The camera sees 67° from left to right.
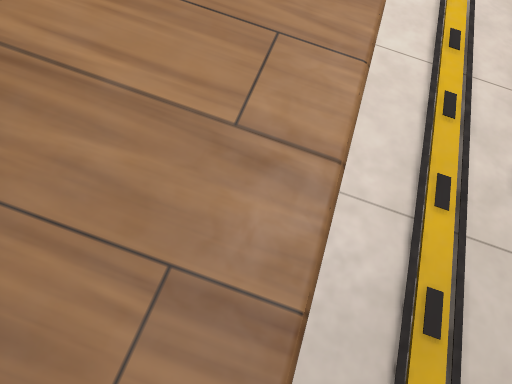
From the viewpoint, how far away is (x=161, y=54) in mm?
351

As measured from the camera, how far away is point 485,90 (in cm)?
163.9

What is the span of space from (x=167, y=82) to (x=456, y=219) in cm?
123.6

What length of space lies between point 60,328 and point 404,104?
1542mm

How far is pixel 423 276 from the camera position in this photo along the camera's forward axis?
1.16 m

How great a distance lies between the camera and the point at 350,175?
132.6 centimetres

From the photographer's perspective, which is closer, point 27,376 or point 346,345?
point 27,376

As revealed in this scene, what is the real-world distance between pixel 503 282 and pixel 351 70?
3.765 ft

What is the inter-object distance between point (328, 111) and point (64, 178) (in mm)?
223

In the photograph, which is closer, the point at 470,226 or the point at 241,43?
the point at 241,43

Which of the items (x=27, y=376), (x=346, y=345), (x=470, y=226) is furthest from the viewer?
(x=470, y=226)

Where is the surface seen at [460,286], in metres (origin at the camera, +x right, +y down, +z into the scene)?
(0.614, 0.284, 1.155)

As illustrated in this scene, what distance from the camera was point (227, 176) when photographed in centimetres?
29.8

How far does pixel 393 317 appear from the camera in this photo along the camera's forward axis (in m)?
1.10

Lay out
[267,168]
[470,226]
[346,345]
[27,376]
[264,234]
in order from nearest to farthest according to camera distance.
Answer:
[27,376], [264,234], [267,168], [346,345], [470,226]

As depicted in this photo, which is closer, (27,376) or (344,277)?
(27,376)

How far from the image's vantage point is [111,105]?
1.035 feet

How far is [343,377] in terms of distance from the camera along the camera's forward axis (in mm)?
1007

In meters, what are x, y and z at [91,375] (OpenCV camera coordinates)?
(-0.094, 0.105, 0.221)

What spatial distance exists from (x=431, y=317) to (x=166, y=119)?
1052mm

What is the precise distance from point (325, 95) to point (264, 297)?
7.71 inches

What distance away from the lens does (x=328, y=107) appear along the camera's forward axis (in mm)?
347

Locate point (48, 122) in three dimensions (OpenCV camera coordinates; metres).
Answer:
(-0.161, -0.054, 0.299)
